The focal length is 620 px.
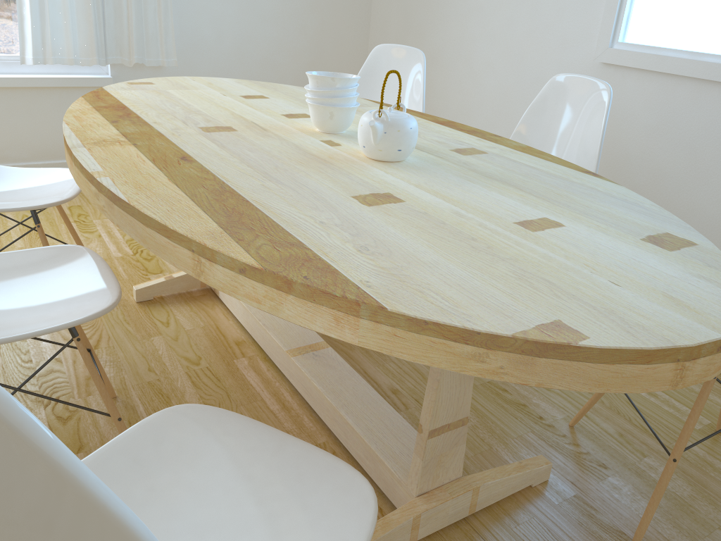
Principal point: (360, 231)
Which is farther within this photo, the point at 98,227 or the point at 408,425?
the point at 98,227

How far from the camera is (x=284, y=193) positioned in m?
1.21

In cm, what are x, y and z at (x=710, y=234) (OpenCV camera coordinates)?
(139, 1, 248)

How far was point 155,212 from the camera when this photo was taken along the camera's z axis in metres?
1.05

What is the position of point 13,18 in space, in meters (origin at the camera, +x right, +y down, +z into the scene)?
(-1.79, -1.10, 3.21)

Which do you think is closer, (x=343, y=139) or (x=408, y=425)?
(x=408, y=425)

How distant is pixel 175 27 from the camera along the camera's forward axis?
3569mm

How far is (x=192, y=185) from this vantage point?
1.20 meters

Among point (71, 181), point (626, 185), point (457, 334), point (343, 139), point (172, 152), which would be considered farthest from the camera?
point (626, 185)

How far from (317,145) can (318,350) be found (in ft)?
2.08

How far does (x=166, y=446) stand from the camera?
91 cm

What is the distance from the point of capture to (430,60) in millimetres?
3767

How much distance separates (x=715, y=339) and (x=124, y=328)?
69.9 inches

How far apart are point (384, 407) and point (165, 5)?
272 cm

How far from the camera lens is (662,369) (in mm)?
781

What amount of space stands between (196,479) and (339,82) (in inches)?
43.2

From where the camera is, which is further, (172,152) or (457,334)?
(172,152)

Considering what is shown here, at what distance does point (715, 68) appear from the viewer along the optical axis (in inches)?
91.8

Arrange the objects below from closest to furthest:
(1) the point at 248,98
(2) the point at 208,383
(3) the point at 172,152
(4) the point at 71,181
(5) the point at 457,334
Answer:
1. (5) the point at 457,334
2. (3) the point at 172,152
3. (2) the point at 208,383
4. (4) the point at 71,181
5. (1) the point at 248,98

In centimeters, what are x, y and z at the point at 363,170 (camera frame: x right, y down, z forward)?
(1, -14, 141)

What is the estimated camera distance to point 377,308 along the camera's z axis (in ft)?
2.65

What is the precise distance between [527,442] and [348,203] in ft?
3.08

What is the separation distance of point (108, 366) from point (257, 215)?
1055 mm
